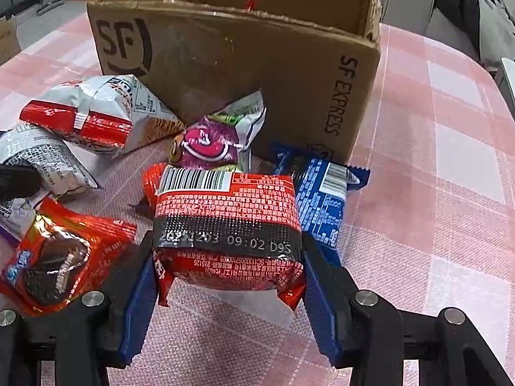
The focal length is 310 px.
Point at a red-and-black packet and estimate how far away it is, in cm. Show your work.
Position in the image: (227, 213)
Opposite edges: (154, 235), (302, 240)
Size in pixels = √((302 - 154)² + (240 - 235)²) = 148 px
True size ≈ 5.1 cm
Distance = focal length · true size / size in pixels = 310 · 5.1 / 148 = 10.7 cm
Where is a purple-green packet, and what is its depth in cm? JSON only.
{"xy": [214, 137], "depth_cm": 18.7}
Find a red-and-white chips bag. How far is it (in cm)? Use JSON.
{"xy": [98, 117], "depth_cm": 18.7}
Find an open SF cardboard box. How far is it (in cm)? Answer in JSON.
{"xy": [240, 56], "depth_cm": 19.2}
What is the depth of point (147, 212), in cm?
21.3
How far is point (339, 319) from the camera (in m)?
0.07
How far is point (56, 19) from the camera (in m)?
2.04
